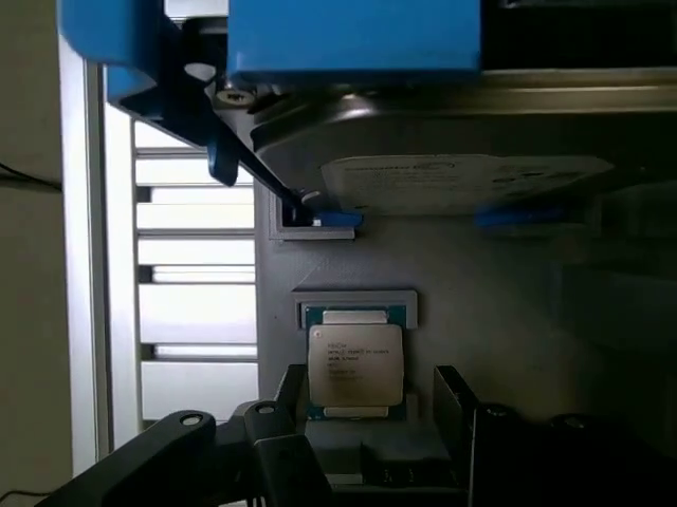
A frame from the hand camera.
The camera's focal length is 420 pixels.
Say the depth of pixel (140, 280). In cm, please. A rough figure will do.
21 cm

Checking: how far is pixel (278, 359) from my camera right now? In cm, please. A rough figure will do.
20 cm

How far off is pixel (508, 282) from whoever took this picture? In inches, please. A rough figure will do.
8 in

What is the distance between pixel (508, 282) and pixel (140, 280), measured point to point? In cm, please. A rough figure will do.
18 cm

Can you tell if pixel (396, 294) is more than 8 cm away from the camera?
yes

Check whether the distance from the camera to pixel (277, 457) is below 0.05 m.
no

